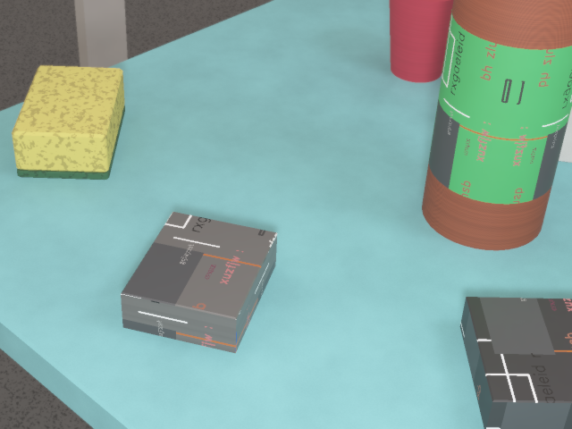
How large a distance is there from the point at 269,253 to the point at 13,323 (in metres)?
0.17

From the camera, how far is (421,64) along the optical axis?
2.866 feet

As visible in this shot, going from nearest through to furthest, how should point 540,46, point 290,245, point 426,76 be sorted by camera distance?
point 540,46
point 290,245
point 426,76

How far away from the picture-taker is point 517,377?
0.56 metres

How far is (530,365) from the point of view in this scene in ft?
1.86

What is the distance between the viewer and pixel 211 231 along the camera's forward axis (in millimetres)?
649

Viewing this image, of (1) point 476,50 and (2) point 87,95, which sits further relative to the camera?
(2) point 87,95

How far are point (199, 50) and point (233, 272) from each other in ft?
1.17

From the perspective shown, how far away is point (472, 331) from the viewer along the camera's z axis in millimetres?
594

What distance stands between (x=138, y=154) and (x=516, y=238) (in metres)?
0.29

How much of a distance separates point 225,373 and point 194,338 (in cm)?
3.1

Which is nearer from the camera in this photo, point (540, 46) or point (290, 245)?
point (540, 46)

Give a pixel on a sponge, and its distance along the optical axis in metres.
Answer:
(70, 123), 0.730 metres

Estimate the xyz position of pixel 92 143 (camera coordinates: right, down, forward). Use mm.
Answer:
(-140, -52, 723)

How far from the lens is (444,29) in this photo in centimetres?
85.4

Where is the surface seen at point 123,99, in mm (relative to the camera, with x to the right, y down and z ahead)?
(-132, -94, 812)

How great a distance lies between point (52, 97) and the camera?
759mm

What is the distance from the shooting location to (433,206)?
0.70 m
